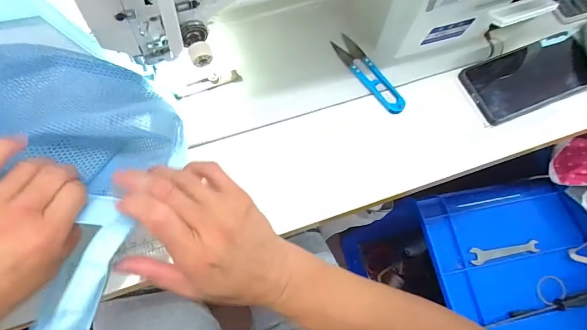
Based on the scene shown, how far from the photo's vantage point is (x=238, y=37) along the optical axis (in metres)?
0.439

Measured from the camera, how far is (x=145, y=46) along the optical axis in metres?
0.322

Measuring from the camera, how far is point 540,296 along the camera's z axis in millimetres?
697

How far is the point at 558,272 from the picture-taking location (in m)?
0.712

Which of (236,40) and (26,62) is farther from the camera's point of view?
(236,40)

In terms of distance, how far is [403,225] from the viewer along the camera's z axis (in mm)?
1080

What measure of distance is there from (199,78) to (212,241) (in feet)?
0.759

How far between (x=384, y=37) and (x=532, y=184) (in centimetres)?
51.2

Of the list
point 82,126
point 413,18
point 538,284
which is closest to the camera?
point 82,126

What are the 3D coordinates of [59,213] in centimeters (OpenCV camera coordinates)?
(-16.7, 3.4, 24.3)

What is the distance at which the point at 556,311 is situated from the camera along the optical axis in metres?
0.693

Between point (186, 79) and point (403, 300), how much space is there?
0.317 metres

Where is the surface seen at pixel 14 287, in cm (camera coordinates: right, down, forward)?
(-18.9, 8.3, 22.6)

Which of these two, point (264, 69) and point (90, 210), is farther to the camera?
point (264, 69)

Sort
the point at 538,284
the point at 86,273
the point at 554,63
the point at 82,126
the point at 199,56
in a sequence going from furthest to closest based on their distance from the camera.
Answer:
the point at 538,284 > the point at 554,63 > the point at 82,126 > the point at 199,56 > the point at 86,273

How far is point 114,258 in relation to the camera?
251mm

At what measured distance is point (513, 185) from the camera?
786 mm

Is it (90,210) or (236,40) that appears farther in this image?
(236,40)

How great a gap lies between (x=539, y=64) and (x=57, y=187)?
0.555 m

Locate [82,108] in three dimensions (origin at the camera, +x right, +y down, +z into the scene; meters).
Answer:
(-0.198, -0.053, 0.327)

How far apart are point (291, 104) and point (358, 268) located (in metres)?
0.760

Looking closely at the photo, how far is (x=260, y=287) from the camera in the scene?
28.3 centimetres

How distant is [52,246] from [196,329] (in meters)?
0.275
